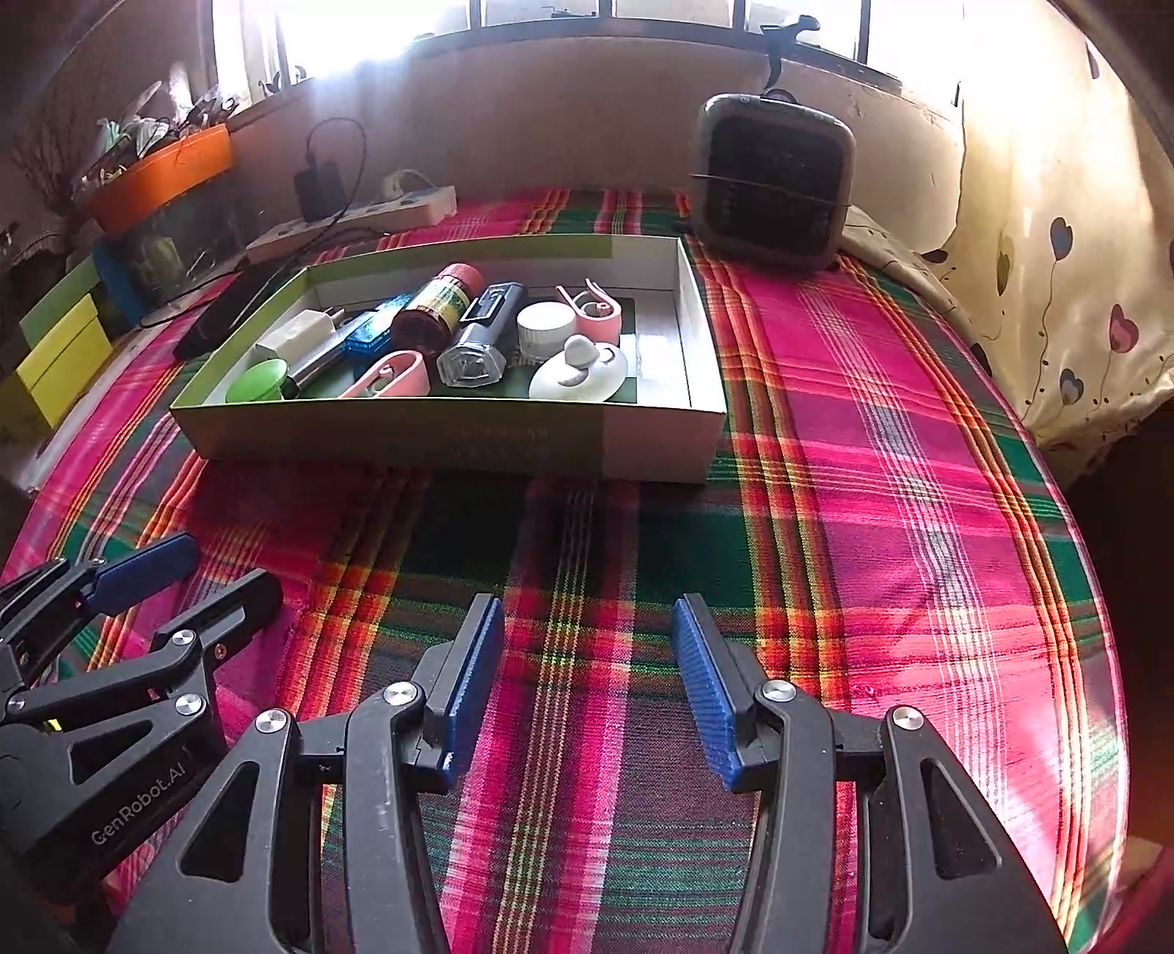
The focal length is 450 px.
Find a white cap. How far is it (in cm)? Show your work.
Location: (544, 323)
Opposite edges: (518, 333), (574, 328)
Span in the image = sqrt((574 - 518)^2 + (333 - 328)^2) = 56 px
Physical span ≈ 2.5 cm
Distance = focal length * physical span / span in the image = 450 * 2.5 / 56 = 20.1 cm
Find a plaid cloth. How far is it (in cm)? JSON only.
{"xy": [878, 528], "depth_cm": 14.4}
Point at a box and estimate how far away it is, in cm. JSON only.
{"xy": [662, 432], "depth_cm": 14.0}
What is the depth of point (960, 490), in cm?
15.6
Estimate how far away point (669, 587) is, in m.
0.13
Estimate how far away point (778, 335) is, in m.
0.23
